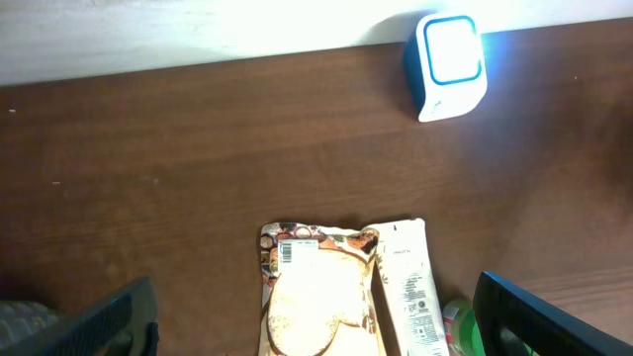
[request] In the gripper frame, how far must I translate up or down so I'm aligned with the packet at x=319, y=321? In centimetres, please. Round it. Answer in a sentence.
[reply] The vertical component of the packet at x=319, y=321's offset from the gripper axis, in the wrist image, is 24 cm down.
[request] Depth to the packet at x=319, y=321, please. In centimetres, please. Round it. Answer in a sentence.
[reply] From where the picture was taken, the packet at x=319, y=321 is about 37 cm away.
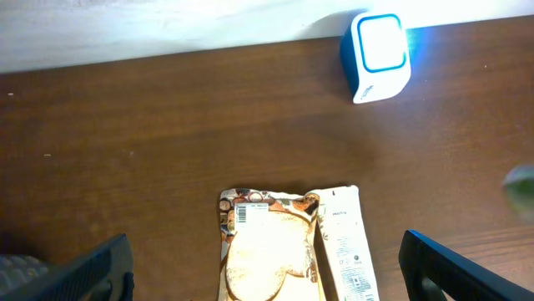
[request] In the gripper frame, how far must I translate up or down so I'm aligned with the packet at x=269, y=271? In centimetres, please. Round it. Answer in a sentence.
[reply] The vertical component of the packet at x=269, y=271's offset from the gripper axis, in the wrist image, is 24 cm down.
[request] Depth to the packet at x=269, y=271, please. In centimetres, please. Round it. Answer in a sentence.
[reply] From where the picture was taken, the packet at x=269, y=271 is about 37 cm away.
